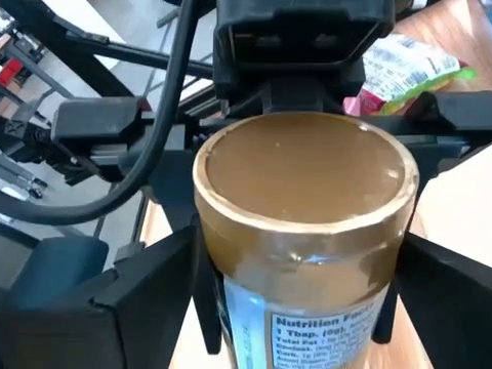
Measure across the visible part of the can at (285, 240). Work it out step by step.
Real size: about 4.9 cm
Edges: (205, 240), (401, 240)
Size in pixels = 401 - 205 = 196 px
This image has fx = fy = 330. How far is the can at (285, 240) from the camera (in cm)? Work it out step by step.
Depth = focal length * real size / size in pixels = 330 * 4.9 / 196 = 8.3 cm
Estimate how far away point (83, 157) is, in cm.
13.0
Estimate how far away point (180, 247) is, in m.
0.090
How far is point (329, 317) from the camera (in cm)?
8.4
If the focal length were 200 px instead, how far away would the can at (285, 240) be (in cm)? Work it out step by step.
Depth = focal length * real size / size in pixels = 200 * 4.9 / 196 = 5.0 cm
